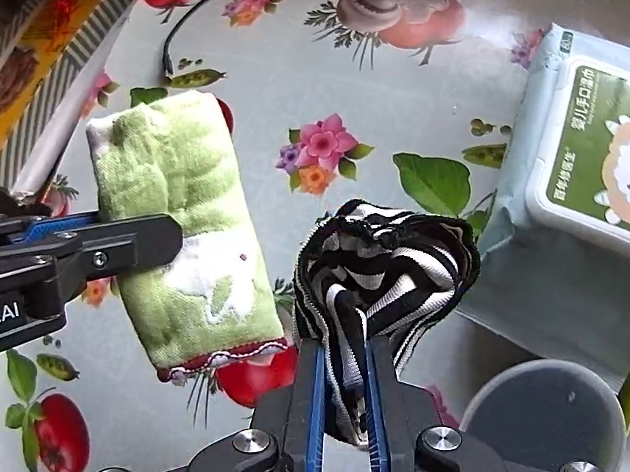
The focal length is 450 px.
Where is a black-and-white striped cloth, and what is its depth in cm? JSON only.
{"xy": [377, 270], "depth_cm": 11.9}
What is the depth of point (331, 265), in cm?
12.4
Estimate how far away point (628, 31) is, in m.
0.257
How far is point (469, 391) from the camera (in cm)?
21.7
